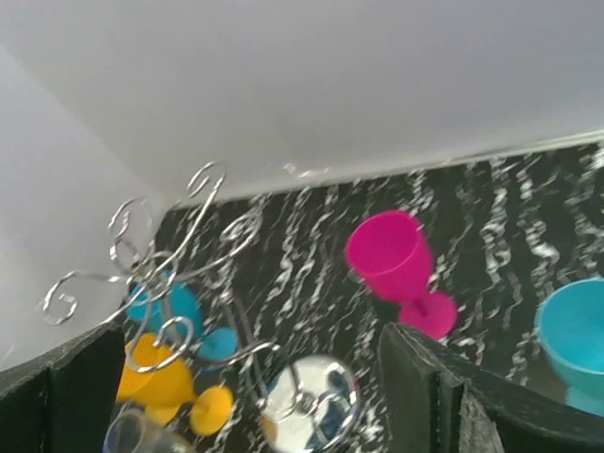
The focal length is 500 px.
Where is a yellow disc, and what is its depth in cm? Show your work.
Location: (210, 411)
Edge pixels: (193, 429), (230, 391)
Span in the image = √((230 - 193)² + (429 - 391)²) = 53 px
True span ≈ 7.9 cm
Depth = focal length · true span / span in the image = 500 · 7.9 / 53 = 74.5 cm
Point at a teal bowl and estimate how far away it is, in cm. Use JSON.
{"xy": [602, 327], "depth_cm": 41.5}
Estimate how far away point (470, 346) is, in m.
0.59
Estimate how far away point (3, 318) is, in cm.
86.8
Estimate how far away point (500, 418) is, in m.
0.07
